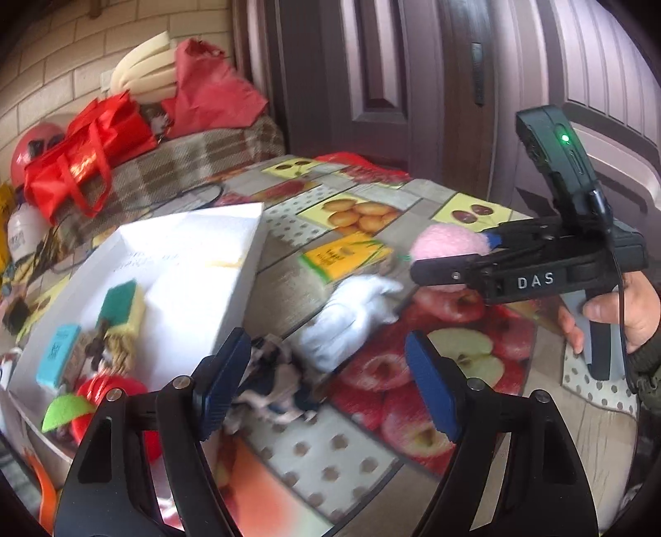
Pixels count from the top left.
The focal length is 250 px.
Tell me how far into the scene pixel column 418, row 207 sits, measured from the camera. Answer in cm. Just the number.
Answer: 34
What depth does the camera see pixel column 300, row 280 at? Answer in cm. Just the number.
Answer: 24
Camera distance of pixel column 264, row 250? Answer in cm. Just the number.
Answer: 29
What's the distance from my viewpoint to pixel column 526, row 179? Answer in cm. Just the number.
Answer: 44
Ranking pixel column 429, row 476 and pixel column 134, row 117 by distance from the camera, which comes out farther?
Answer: pixel column 134, row 117
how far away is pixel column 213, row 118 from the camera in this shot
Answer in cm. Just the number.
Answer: 55
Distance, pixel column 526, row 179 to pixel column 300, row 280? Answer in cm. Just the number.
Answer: 59
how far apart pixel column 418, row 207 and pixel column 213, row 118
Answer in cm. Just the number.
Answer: 58
